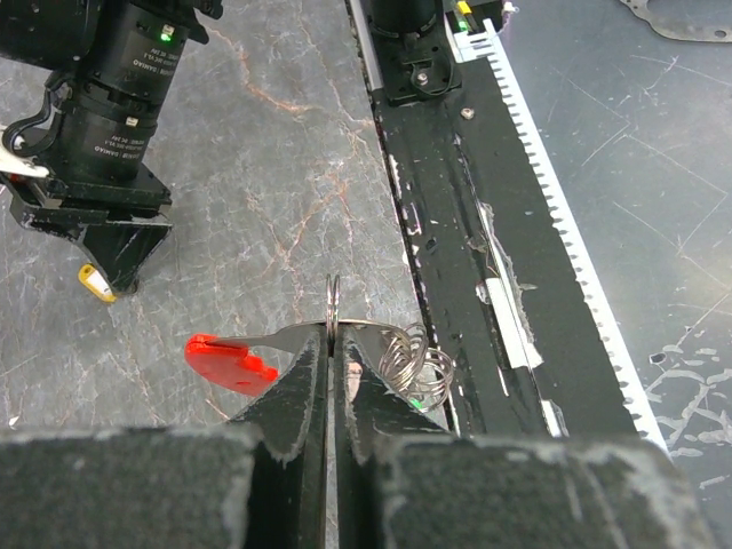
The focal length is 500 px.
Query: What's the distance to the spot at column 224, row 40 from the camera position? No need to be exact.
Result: 0.52 meters
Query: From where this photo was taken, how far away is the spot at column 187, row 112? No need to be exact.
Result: 0.48 meters
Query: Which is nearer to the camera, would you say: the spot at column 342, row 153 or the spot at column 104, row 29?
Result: the spot at column 104, row 29
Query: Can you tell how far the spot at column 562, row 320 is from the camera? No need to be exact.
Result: 0.36 meters
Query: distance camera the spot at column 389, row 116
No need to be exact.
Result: 0.45 meters
